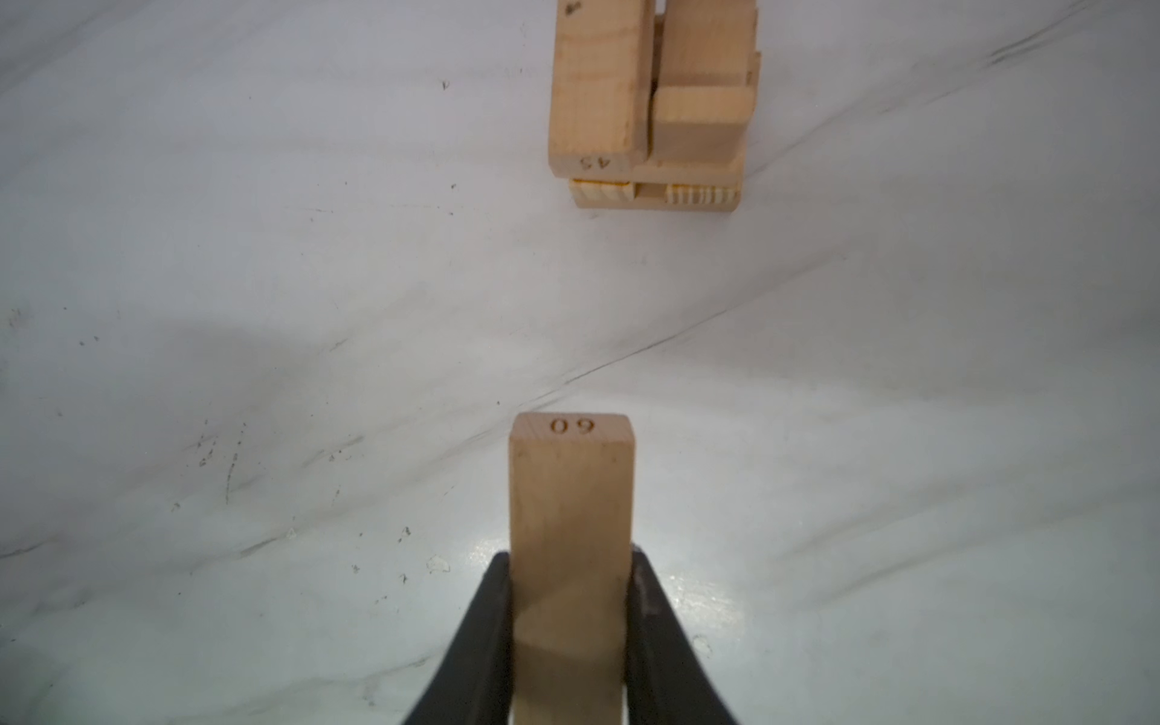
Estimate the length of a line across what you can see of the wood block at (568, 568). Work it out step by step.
Physical size ≈ 2.4 cm
Edges: (510, 568), (630, 568)
Size in pixels = 630 - 510 = 120 px
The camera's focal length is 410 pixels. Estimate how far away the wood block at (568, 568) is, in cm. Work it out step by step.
Distance = focal length * physical size / size in pixels = 410 * 2.4 / 120 = 8.2 cm
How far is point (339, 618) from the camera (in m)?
0.23
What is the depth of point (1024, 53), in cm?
16.9
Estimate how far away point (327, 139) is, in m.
0.24
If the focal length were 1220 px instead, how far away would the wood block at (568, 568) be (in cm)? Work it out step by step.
Distance = focal length * physical size / size in pixels = 1220 * 2.4 / 120 = 24.4 cm
